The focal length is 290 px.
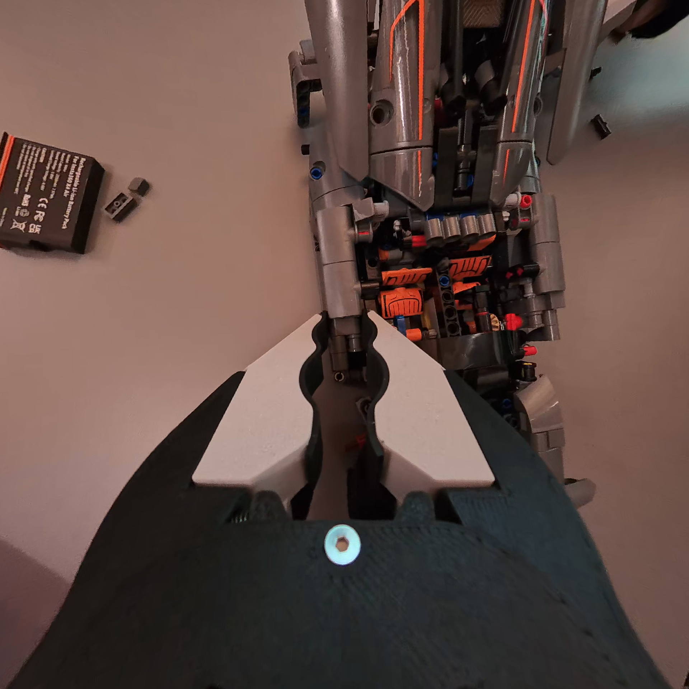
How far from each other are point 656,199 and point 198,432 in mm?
320

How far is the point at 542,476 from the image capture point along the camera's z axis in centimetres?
6.4

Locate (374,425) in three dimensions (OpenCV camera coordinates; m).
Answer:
(0.008, 0.021, 0.076)

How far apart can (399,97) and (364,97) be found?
0.013 metres

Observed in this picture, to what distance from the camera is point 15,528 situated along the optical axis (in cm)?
14.1

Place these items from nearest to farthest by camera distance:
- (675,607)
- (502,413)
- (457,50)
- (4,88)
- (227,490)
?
(227,490) < (457,50) < (502,413) < (4,88) < (675,607)

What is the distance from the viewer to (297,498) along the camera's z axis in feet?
0.520

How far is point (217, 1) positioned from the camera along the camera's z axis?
17.9cm

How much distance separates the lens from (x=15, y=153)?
0.145 meters

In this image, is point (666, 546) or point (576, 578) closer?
point (576, 578)

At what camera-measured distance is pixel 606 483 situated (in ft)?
0.601

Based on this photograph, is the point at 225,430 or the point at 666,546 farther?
the point at 666,546

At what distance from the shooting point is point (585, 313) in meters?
0.192

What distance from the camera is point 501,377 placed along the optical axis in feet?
0.455

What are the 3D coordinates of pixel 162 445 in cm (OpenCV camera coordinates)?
(-4.4, 2.4, 7.0)

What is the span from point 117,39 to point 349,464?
28.2cm

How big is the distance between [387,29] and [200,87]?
13.4 centimetres
